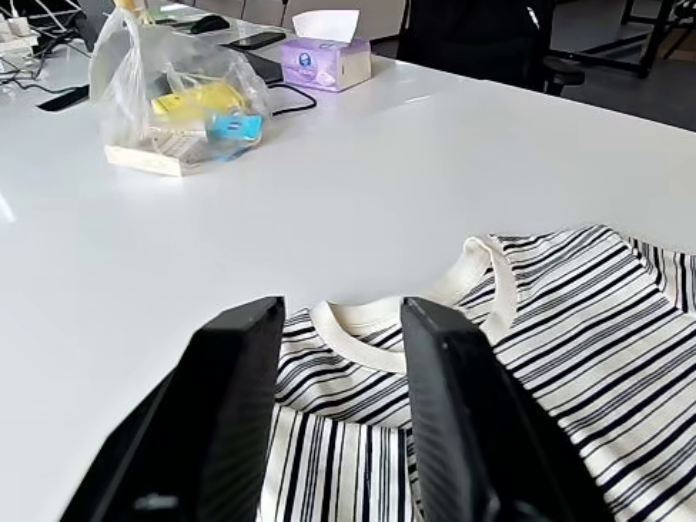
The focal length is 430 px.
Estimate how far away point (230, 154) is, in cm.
51.3
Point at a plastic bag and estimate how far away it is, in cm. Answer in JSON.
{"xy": [173, 94], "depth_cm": 47.4}
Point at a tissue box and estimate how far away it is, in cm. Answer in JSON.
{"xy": [315, 63], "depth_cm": 68.9}
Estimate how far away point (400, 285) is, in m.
0.322
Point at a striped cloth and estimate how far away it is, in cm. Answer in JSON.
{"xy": [663, 358], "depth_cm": 25.9}
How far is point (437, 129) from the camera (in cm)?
55.4
